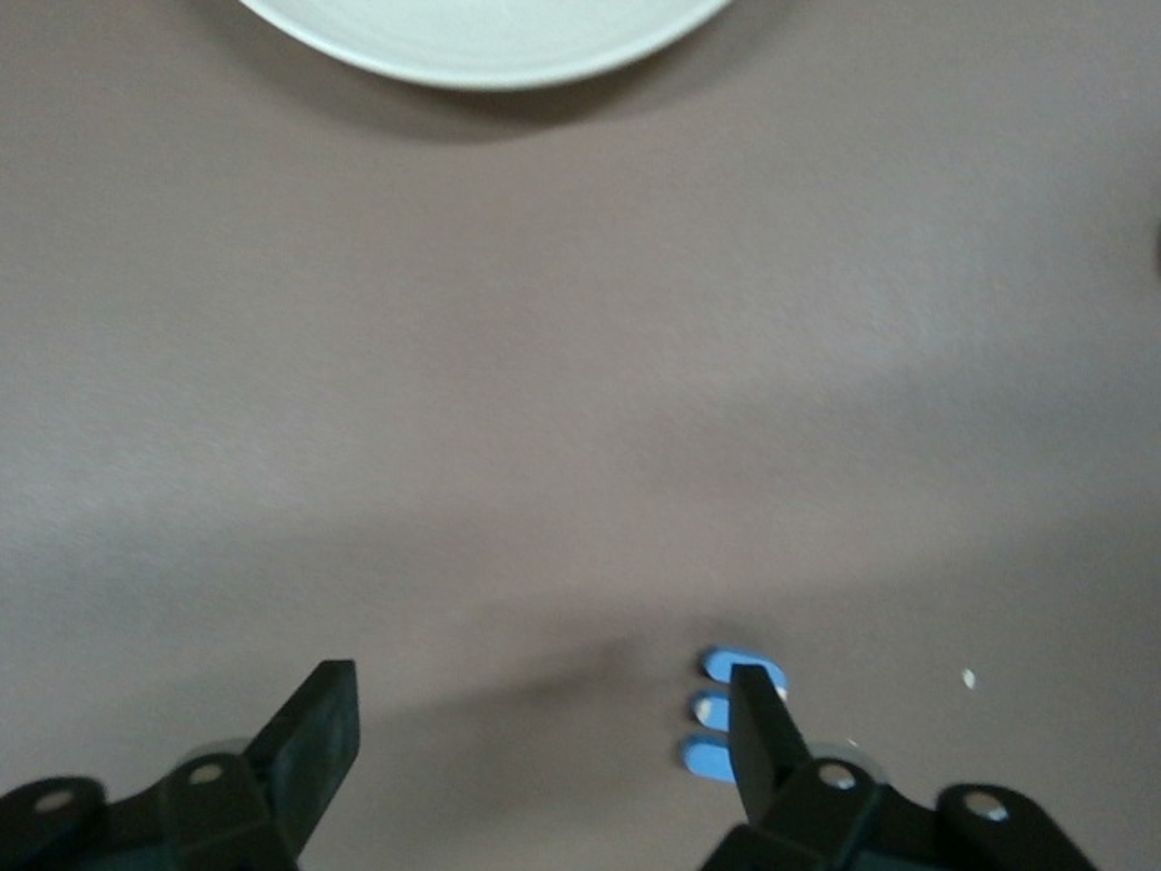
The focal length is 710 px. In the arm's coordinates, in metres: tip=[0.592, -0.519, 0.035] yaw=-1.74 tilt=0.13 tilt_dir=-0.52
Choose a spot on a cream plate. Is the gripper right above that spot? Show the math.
Cream plate: pixel (445, 44)
Where the gripper would land: (545, 662)
Offset right in the picture ≈ -0.024 m
Offset up in the picture ≈ 0.172 m
Picture right, in the arm's axes = (cos(yaw), sin(yaw)) = (cos(-1.74), sin(-1.74)) = (-0.168, -0.986)
Picture up, in the arm's axes = (-sin(yaw), cos(yaw)) = (0.986, -0.168)
Move = offset right * picture right + offset up * picture up = -0.024 * (-0.168, -0.986) + 0.172 * (0.986, -0.168) = (0.174, -0.005) m
Goal = tip + move = (0.592, -0.519) + (0.174, -0.005) = (0.766, -0.524) m
Length of the move = sqrt(0.174^2 + (-0.005)^2) = 0.174 m
Lined up (within 0.02 m)? 0.174 >= 0.02, so no
